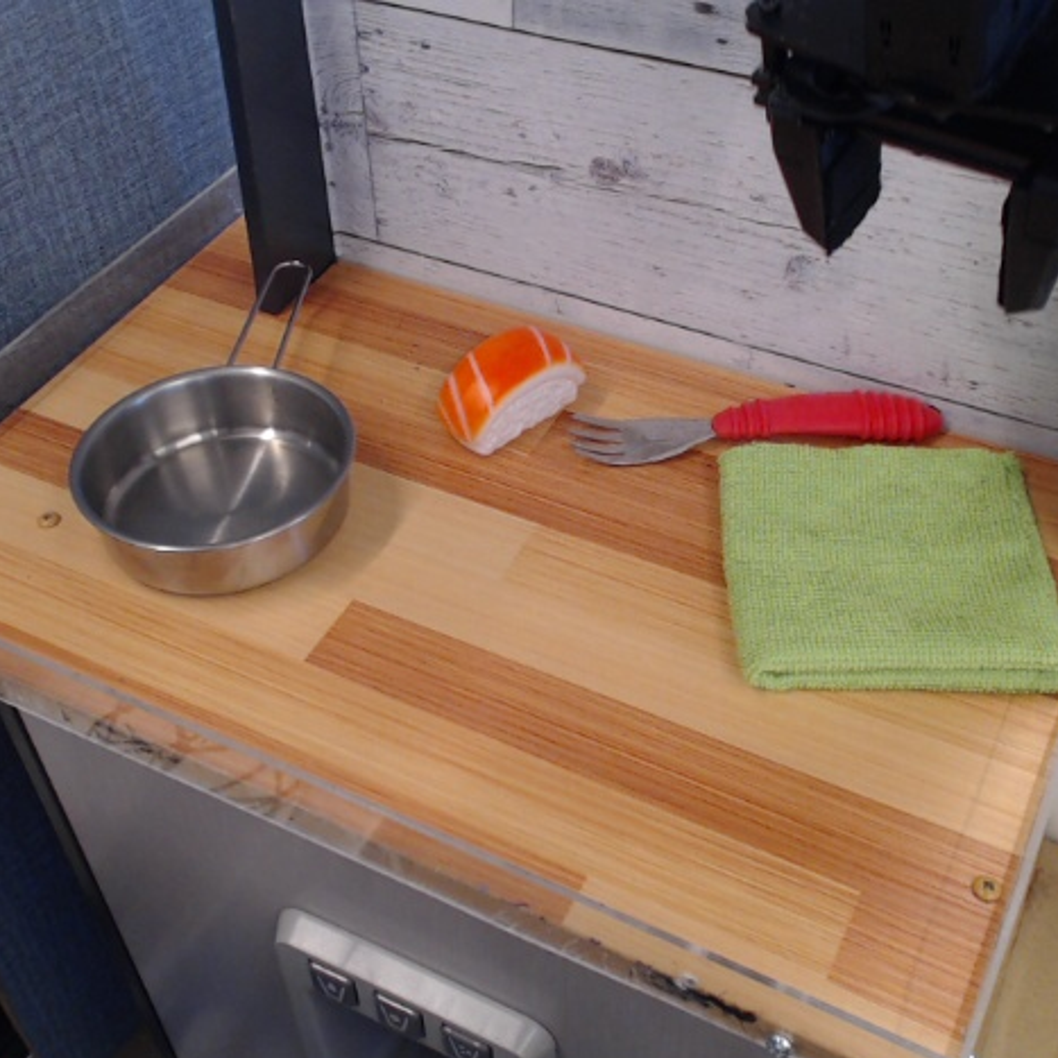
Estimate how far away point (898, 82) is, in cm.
31.3
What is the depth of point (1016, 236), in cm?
32.5
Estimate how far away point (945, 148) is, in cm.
33.0
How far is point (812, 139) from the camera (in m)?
0.342
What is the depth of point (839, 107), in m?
0.341
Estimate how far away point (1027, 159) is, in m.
0.317
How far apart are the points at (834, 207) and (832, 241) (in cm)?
1.1
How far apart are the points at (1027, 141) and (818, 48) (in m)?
0.053
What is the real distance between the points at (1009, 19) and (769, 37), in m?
0.058
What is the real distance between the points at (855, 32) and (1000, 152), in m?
0.044
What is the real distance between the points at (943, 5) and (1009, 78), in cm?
2.9
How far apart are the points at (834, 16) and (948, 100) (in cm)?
4.1
